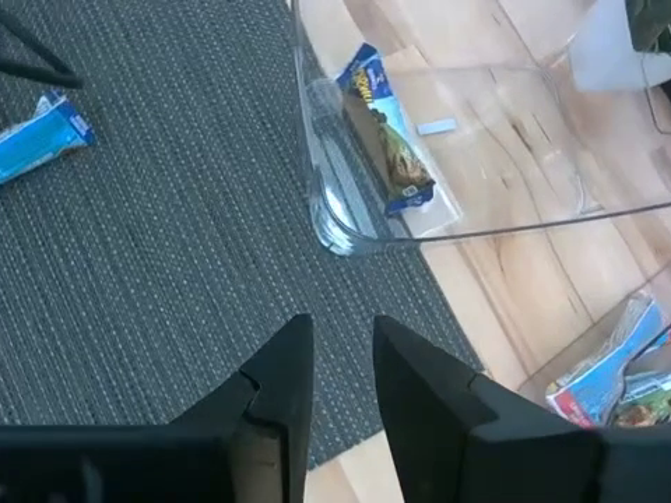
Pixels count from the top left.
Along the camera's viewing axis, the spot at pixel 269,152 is 35 centimeters out.
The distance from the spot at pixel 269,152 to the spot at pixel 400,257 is 13 centimeters.
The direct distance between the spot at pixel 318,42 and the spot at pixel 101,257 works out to 24 centimeters.
